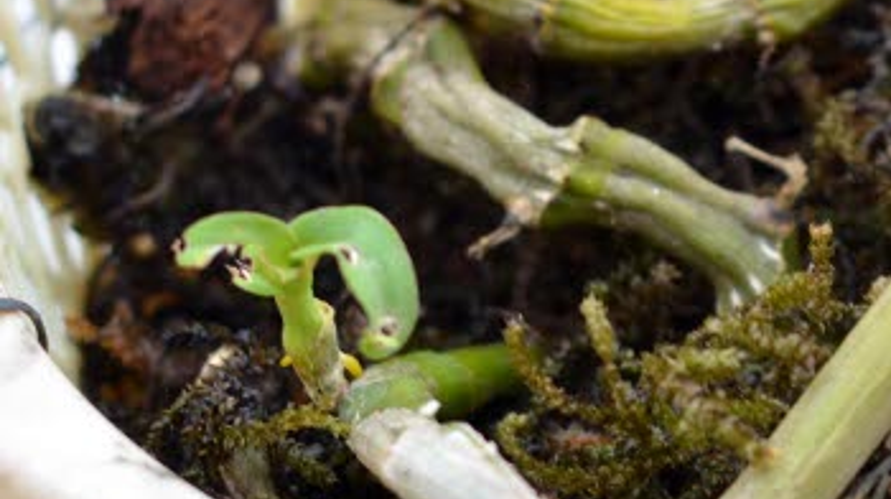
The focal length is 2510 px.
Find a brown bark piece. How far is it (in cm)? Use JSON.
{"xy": [194, 24], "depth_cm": 28.4}
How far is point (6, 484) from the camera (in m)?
0.21
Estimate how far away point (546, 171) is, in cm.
25.8
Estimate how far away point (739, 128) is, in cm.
28.6
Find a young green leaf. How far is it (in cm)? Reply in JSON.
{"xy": [365, 271], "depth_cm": 22.9}
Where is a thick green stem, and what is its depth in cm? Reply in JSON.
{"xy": [548, 154], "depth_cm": 25.9}
